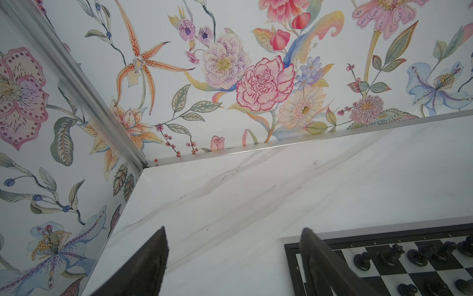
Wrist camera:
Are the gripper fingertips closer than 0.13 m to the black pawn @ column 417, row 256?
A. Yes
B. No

B

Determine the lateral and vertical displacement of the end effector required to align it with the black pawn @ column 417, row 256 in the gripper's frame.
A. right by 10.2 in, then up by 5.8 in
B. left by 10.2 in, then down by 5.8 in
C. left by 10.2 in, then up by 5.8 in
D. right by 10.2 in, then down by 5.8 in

D

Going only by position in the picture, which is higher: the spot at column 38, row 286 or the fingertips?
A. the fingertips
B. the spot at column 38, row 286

A

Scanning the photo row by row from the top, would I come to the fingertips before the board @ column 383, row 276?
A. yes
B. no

A

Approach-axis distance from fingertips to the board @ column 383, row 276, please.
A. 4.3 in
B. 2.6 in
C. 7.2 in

B

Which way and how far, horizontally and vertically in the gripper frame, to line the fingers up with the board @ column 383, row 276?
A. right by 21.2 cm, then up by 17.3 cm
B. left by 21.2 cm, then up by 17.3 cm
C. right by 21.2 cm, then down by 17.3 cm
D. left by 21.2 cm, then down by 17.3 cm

C

